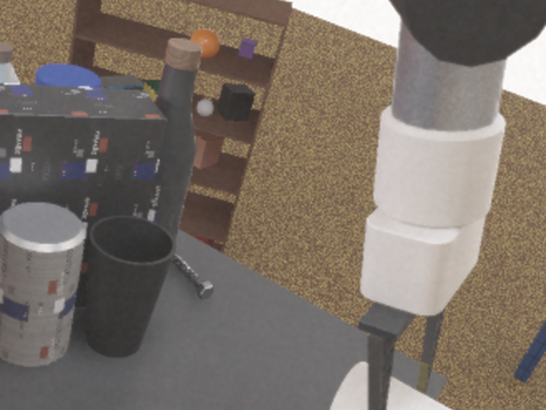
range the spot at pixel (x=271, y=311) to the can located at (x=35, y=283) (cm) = 27.2
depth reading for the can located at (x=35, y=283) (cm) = 53.0
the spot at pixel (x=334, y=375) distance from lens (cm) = 67.4
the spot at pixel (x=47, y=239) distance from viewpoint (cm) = 52.5
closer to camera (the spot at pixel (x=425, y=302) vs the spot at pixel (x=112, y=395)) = spot at pixel (x=425, y=302)
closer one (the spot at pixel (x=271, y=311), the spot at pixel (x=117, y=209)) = spot at pixel (x=117, y=209)
